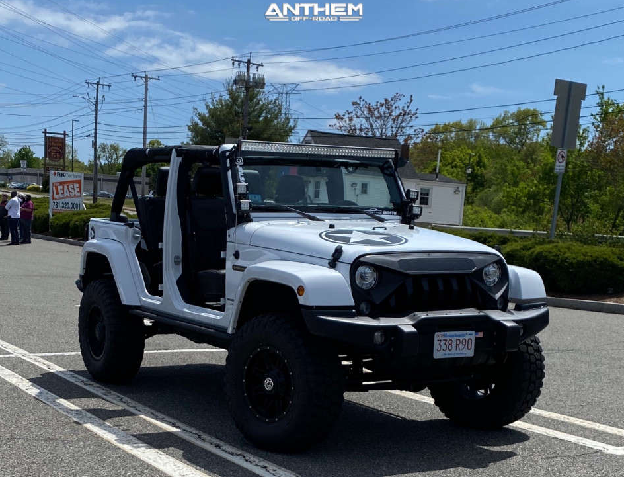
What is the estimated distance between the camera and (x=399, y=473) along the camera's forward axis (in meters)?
4.96

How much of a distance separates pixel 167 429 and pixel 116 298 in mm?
1792

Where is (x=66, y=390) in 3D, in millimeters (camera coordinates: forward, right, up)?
(6991, -2067, -1274)

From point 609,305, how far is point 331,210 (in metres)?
10.6

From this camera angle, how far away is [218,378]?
7917 millimetres

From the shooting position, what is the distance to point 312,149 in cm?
666

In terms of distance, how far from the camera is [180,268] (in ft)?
22.2

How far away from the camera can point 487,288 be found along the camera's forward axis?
18.2 ft

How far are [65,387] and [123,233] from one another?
141cm

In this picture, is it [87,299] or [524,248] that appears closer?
[87,299]

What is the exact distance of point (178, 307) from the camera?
21.5 ft

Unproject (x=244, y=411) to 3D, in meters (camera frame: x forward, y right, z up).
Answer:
(5.39, -0.44, -1.12)

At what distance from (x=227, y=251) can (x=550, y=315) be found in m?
9.45

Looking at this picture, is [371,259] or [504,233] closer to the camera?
[371,259]

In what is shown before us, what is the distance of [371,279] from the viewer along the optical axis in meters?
5.12

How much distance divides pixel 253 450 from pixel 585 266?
498 inches

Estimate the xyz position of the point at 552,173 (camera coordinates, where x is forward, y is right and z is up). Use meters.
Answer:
(55.06, 15.99, 4.30)

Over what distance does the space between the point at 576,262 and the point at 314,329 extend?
12.8 metres

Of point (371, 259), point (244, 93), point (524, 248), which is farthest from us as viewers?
point (244, 93)

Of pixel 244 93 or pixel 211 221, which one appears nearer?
pixel 211 221

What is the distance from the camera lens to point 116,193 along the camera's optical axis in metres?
7.94

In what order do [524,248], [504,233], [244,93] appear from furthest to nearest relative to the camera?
[244,93] → [504,233] → [524,248]

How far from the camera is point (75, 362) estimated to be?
27.2 ft
